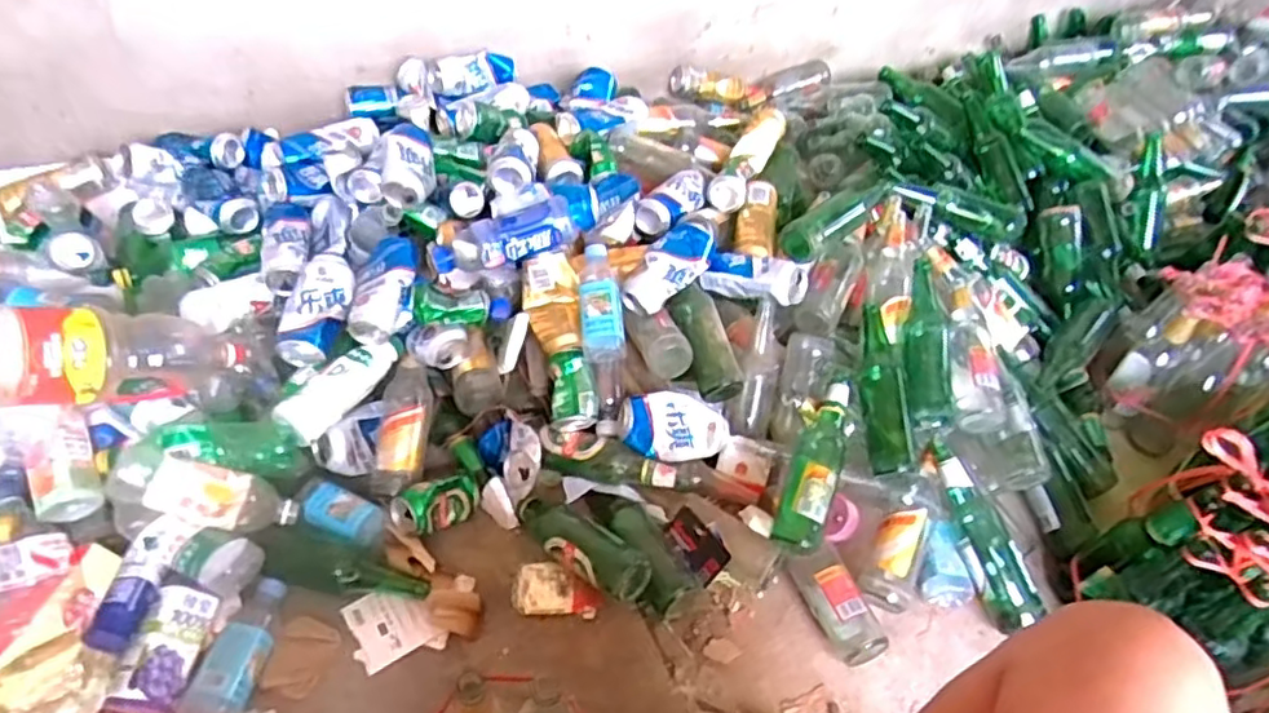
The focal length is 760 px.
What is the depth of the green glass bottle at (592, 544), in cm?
100.4
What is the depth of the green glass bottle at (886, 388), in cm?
112.9
